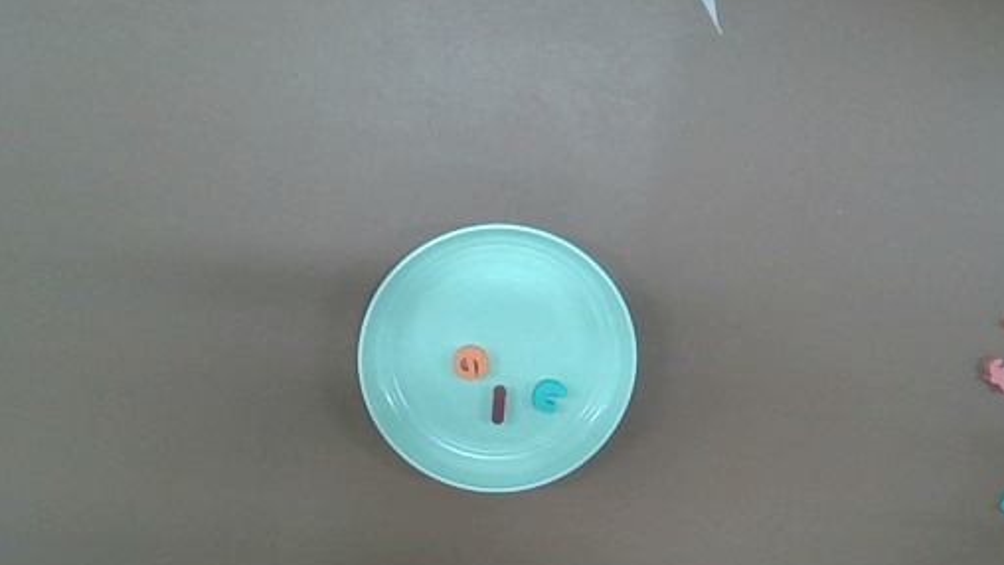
<question>For my lab report, what is the width of the pale mint-green round plate?</question>
<answer>About 198 mm</answer>
